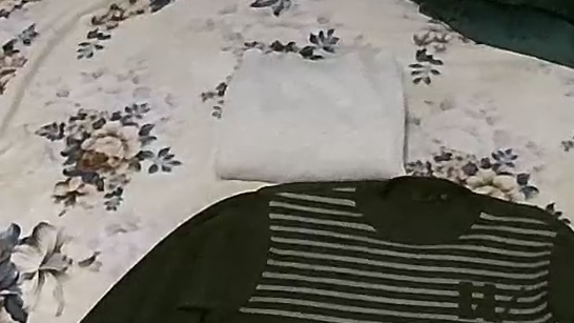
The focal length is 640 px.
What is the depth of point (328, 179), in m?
0.859
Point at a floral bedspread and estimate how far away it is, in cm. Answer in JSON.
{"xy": [35, 141], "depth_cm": 91.1}
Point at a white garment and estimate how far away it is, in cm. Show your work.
Location: (332, 117)
Edges: (222, 115), (404, 117)
Size in the image = sqrt((404 - 222)**2 + (117 - 115)**2) = 182 px
Real size ~ 25.3 cm
Distance = focal length * real size / size in the image = 640 * 25.3 / 182 = 89.0 cm
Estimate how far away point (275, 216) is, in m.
0.838
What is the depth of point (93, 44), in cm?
102.3
